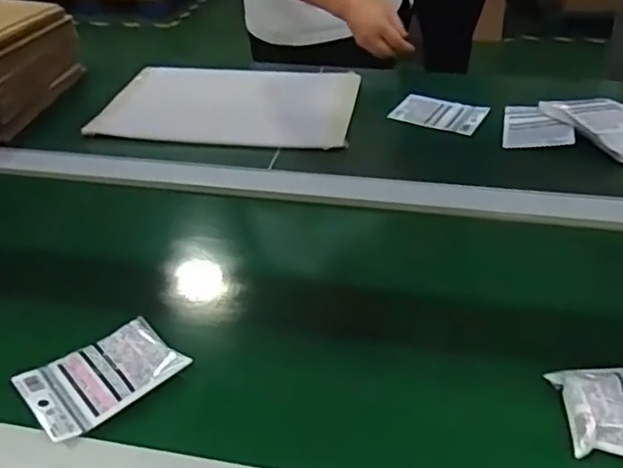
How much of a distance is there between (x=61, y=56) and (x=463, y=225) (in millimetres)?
885

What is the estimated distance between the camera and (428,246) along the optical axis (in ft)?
4.67

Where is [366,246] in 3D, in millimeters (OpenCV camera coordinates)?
(130, 30, 1461)

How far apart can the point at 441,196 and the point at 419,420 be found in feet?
1.10

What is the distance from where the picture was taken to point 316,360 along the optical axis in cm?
84.8

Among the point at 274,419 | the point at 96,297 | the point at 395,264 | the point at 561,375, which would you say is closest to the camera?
the point at 561,375

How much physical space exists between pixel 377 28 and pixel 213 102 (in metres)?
0.31

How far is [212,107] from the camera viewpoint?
1099mm

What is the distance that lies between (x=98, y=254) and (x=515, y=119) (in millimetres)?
698

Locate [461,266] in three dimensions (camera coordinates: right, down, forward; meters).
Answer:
(0.342, 0.074, 1.414)

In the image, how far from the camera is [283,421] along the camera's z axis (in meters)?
0.80

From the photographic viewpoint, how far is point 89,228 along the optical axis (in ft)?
3.19

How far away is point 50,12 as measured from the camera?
3.537ft

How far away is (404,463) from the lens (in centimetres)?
80.7

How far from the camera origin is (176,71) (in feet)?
3.75

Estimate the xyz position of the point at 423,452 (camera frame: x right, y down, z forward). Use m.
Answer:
(0.146, 0.284, 0.809)

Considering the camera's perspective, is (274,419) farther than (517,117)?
No

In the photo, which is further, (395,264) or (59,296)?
(395,264)

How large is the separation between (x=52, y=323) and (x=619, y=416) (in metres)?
0.81

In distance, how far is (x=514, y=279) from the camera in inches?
54.00

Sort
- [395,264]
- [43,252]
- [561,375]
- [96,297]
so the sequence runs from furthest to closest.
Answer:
[395,264] → [96,297] → [43,252] → [561,375]

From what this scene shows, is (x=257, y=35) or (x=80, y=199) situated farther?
(x=257, y=35)

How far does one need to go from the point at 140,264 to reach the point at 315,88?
1.432 feet
